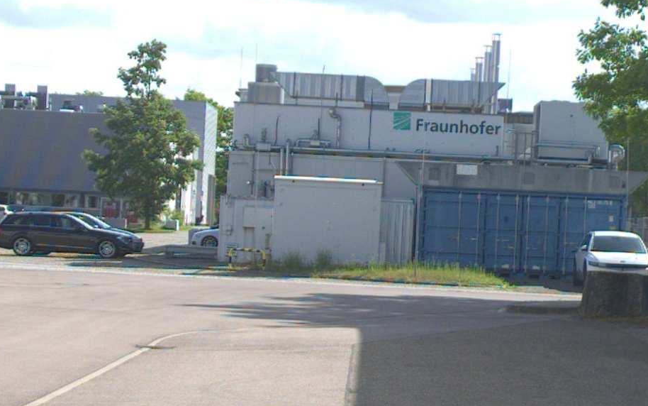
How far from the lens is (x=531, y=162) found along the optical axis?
7653 cm

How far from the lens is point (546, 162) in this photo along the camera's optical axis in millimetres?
76408

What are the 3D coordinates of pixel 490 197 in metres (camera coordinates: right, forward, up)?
(4.86, 70.73, 0.15)

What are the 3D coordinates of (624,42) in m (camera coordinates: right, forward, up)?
(6.50, 52.61, 3.44)

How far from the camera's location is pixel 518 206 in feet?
232

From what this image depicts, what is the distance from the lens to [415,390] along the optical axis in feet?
72.5

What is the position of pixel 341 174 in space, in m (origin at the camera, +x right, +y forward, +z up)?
(0.54, 76.74, 0.91)

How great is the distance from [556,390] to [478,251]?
48.4 metres

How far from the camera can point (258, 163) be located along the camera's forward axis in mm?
76788

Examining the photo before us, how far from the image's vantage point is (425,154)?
7700 cm

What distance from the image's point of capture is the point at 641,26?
52345 mm

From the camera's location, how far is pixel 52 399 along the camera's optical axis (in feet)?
66.5

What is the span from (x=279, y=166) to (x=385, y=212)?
24.5 feet

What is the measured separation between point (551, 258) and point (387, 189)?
5.22 m

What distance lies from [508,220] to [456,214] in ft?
5.03

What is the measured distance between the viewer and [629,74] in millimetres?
52484

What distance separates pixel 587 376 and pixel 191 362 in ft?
14.2
